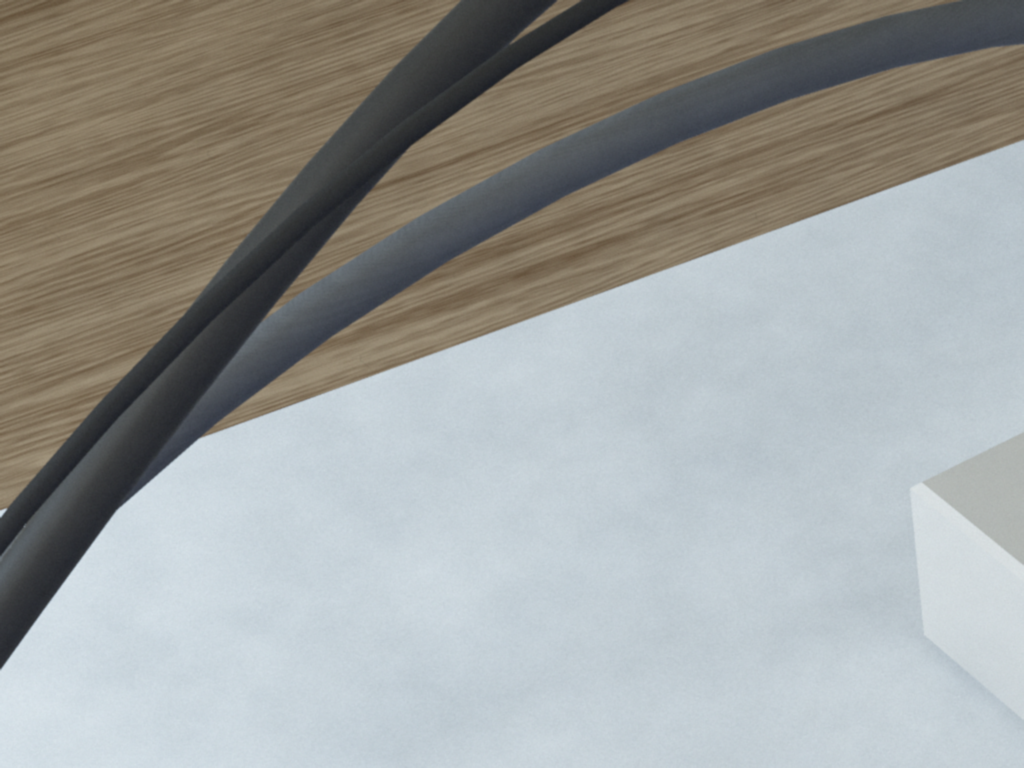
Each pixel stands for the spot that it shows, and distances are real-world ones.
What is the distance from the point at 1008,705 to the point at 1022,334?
0.146 metres

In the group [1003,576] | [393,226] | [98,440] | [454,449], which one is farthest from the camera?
[393,226]

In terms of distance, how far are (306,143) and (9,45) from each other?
8.89 inches

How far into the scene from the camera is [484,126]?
2512 millimetres

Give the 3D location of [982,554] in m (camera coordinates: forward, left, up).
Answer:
(1.024, -0.105, -0.038)

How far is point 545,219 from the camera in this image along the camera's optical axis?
7.979 feet

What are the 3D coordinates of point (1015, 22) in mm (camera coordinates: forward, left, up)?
(883, -97, 70)

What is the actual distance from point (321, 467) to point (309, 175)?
1.162ft

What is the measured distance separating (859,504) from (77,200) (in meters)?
1.434

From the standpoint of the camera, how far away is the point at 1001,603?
1026mm

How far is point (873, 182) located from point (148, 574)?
1.331 m

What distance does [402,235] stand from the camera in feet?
2.783

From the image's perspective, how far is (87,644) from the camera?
1.109 meters

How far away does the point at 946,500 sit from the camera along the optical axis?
1035 millimetres

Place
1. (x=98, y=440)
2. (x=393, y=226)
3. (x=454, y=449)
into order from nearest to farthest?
1. (x=98, y=440)
2. (x=454, y=449)
3. (x=393, y=226)

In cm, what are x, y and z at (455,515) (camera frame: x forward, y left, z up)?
(113.1, 1.4, -3.3)

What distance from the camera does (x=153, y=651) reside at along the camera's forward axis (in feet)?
3.622

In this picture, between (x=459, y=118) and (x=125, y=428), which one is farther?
(x=459, y=118)

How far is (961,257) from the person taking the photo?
3.910 ft

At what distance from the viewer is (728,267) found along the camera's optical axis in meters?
1.202

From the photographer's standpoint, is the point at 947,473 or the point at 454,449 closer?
the point at 947,473

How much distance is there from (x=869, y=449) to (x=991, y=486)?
9.7cm

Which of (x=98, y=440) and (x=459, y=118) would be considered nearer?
(x=98, y=440)
